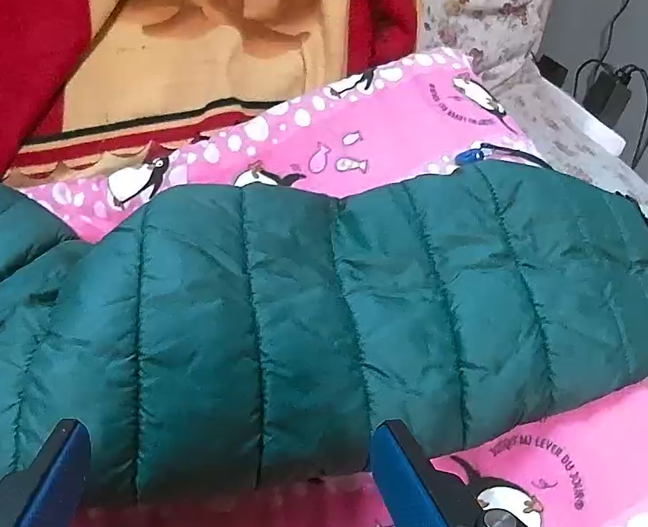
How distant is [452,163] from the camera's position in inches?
11.73

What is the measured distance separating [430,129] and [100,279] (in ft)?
0.791

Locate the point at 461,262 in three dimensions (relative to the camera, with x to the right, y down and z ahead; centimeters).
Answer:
(7.2, -0.2, 23.3)

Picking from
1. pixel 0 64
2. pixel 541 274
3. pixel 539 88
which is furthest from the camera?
pixel 539 88

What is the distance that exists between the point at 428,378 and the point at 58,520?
6.02 inches

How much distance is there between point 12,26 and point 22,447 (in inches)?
12.81

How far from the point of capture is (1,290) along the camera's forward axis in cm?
19.6

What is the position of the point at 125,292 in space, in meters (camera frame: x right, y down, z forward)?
(-0.078, 0.011, 0.170)

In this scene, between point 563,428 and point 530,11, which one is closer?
point 563,428

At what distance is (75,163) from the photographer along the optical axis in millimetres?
316

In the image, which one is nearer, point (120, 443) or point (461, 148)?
point (120, 443)

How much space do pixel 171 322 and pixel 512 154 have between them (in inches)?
9.81

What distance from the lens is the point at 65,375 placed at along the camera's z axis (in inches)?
5.55

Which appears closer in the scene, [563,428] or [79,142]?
[563,428]

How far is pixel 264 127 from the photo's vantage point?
13.02 inches

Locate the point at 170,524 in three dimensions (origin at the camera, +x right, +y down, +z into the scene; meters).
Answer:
(-0.063, 0.114, 0.171)

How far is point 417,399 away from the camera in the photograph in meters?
0.183

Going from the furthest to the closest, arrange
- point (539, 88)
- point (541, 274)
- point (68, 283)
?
1. point (539, 88)
2. point (541, 274)
3. point (68, 283)

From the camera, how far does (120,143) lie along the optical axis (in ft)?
1.077

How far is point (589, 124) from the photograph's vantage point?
0.550 meters

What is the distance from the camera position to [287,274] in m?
0.207

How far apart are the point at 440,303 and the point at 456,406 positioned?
2.00 inches

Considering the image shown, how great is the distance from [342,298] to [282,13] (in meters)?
0.289
